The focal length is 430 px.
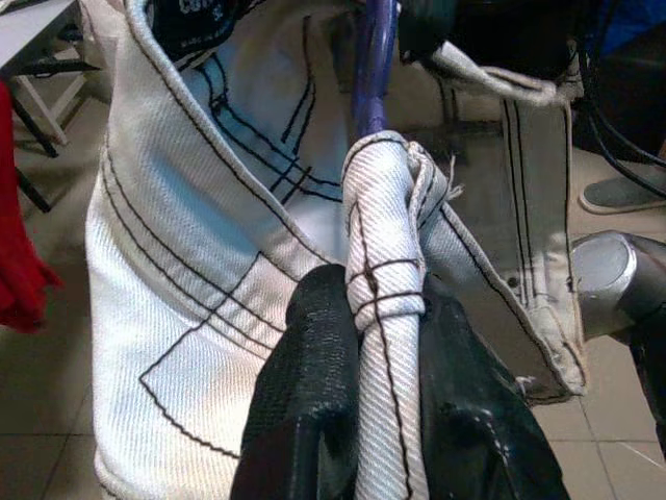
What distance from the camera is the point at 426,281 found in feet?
0.249

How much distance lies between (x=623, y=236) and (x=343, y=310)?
0.329 m

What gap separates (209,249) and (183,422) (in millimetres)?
42

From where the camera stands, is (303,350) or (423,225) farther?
(423,225)

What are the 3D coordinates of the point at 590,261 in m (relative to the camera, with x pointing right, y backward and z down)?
(0.191, -0.321, 0.010)

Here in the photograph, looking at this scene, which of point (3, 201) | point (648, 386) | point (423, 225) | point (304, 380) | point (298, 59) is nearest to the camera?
point (304, 380)

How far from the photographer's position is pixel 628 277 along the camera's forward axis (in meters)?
0.301

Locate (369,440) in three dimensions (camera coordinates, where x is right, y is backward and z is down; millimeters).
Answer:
(5, -63, 28)

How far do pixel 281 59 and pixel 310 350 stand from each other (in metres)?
0.096

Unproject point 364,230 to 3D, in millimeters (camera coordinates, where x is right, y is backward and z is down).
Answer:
(5, -73, -3)

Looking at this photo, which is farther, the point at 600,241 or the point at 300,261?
the point at 600,241

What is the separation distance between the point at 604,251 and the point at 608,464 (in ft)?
2.603

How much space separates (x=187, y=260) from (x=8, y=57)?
617 millimetres

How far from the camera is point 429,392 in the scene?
0.061m

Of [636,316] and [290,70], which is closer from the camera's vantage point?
[290,70]

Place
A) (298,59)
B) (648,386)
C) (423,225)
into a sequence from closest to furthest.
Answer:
(423,225), (298,59), (648,386)

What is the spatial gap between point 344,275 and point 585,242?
325 millimetres

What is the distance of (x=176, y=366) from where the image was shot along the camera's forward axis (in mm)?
107

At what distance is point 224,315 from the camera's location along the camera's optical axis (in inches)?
4.39

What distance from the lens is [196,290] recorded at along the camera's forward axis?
0.360 ft

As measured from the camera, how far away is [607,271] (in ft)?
1.017

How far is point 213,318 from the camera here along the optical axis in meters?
0.111

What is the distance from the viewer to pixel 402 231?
0.237ft
